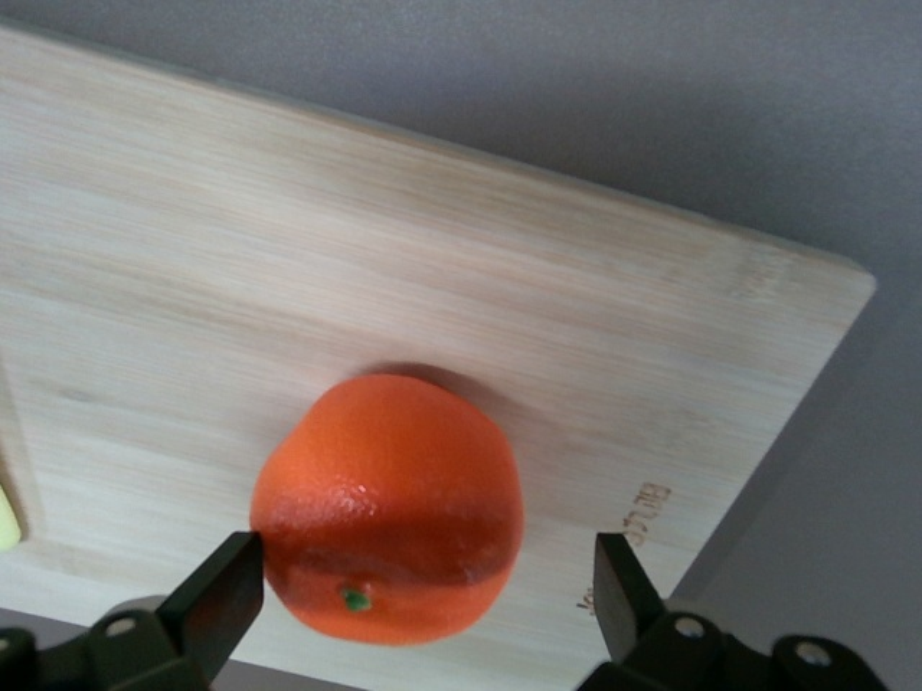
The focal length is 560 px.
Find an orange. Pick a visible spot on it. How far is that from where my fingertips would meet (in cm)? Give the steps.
Where the fingertips would meet: pixel (430, 562), depth ~ 16.4 cm
Orange: pixel (386, 504), depth ~ 13.3 cm
Ahead = object depth - fingertip depth = 13.3 - 16.4 = -3.1 cm
Right of the fingertips ~ -0.8 cm
Down from the fingertips ~ -2.6 cm
Distance = sqrt(ahead**2 + right**2 + down**2) = sqrt((-3.1)**2 + (-0.8)**2 + (-2.6)**2) = 4.1 cm
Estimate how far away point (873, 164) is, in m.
0.147
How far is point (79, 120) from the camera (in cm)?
14.3
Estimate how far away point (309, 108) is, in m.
0.142
